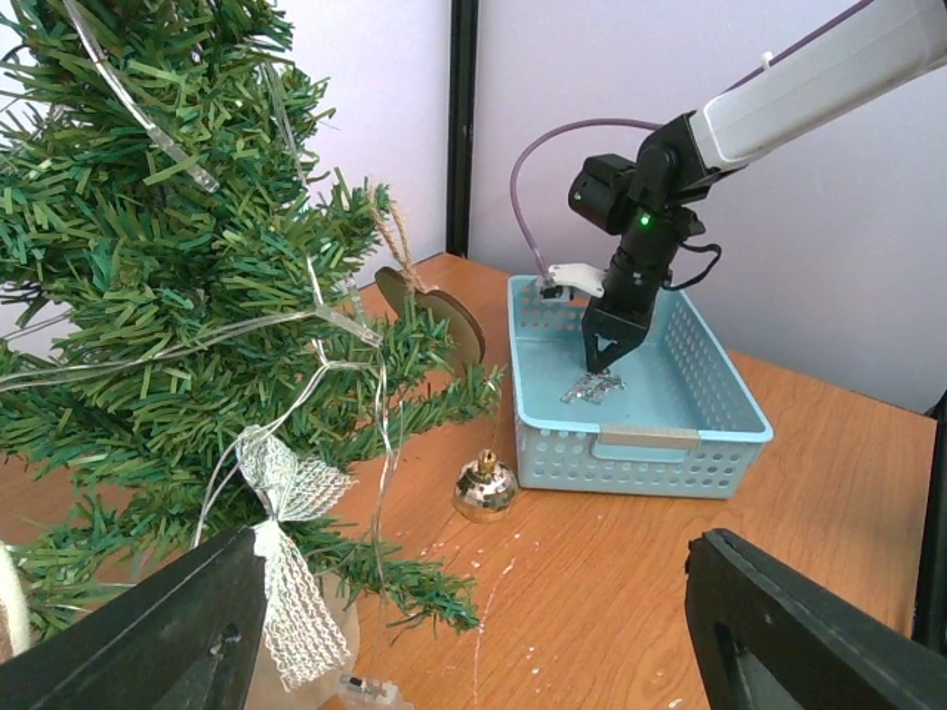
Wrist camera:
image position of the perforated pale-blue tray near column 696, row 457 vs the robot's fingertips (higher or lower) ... higher
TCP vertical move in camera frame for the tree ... up
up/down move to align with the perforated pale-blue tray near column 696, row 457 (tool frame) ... down: 20.0 cm
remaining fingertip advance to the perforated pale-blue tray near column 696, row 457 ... 32.4 cm
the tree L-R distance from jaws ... left: 10.4 cm
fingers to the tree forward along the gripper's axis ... 14.0 cm
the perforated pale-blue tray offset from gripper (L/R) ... right: 18.0 cm
